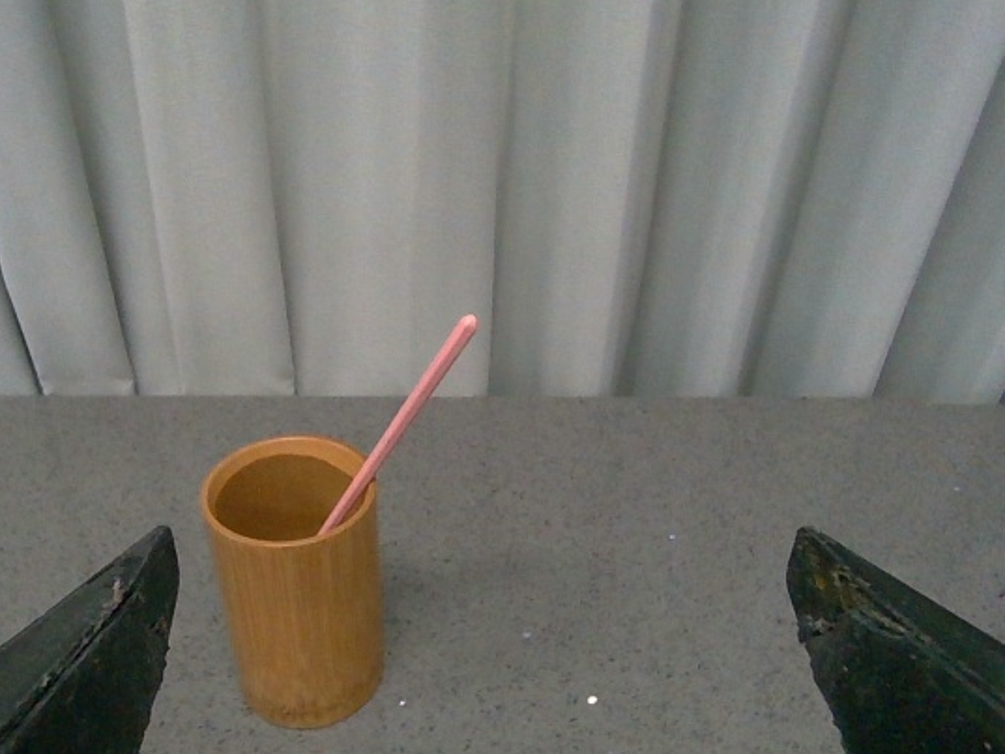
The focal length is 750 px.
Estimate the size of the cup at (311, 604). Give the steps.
True size ~ 14.7 cm
Edge pixels: (276, 439), (337, 721)
Size in the image = sqrt((337 - 276)**2 + (721 - 439)**2) = 289 px
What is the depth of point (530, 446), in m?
0.590
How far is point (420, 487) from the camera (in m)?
0.545
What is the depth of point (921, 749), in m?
0.077
